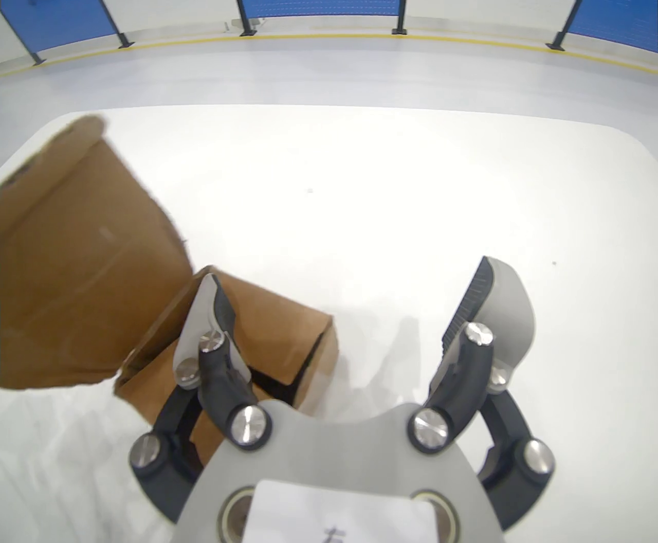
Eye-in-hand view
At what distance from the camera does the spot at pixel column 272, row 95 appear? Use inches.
~68.8 inches.
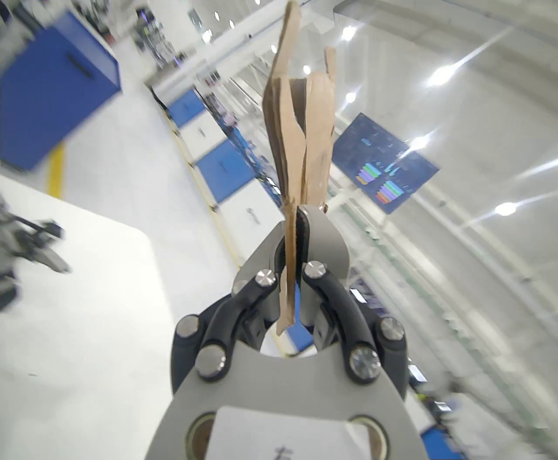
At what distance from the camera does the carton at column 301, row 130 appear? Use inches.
~3.7 inches.
